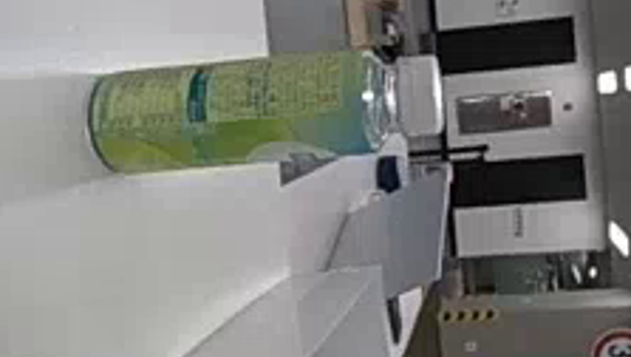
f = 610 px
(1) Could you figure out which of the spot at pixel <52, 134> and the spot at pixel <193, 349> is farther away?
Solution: spot at pixel <193, 349>
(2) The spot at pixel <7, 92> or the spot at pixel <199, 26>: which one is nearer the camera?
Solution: spot at pixel <7, 92>
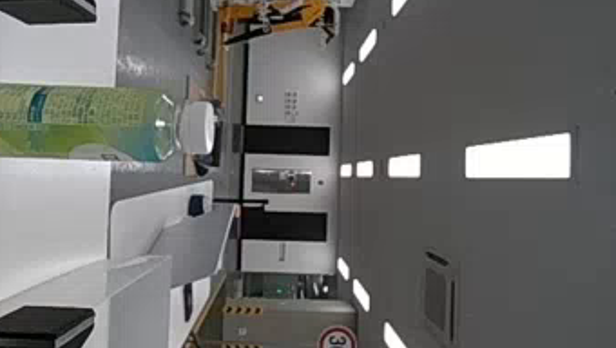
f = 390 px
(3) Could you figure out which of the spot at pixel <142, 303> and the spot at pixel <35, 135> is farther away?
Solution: spot at pixel <142, 303>
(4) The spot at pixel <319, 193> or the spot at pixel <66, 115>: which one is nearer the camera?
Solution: spot at pixel <66, 115>
